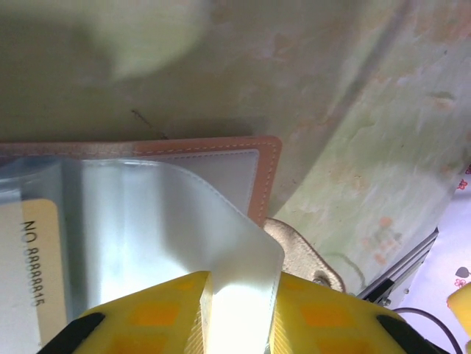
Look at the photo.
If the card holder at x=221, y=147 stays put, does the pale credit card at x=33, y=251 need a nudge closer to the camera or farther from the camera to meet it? farther
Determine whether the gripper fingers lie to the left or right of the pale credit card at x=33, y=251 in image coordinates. right
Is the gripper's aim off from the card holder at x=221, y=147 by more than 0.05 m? no
